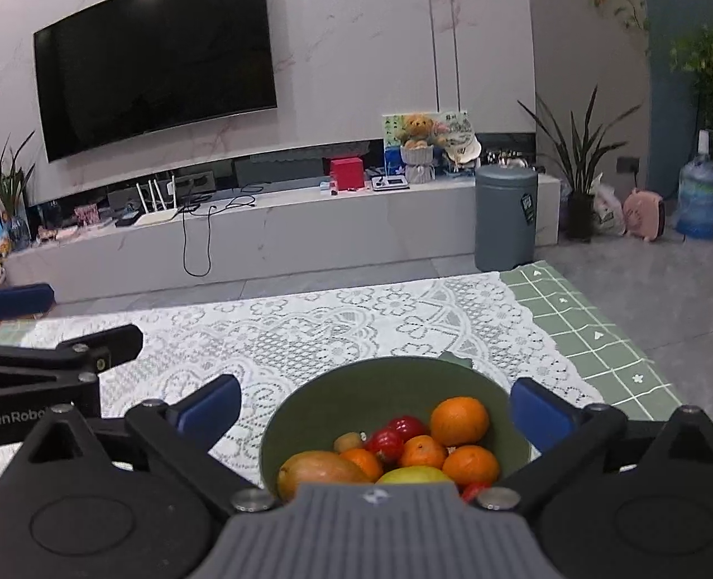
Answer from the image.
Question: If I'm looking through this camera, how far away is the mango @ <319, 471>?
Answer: Approx. 0.9 feet

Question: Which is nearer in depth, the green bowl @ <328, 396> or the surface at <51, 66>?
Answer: The green bowl @ <328, 396>

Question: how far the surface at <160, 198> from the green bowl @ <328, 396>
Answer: Approx. 5.8 feet

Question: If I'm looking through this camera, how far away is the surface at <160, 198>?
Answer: Approx. 5.9 feet

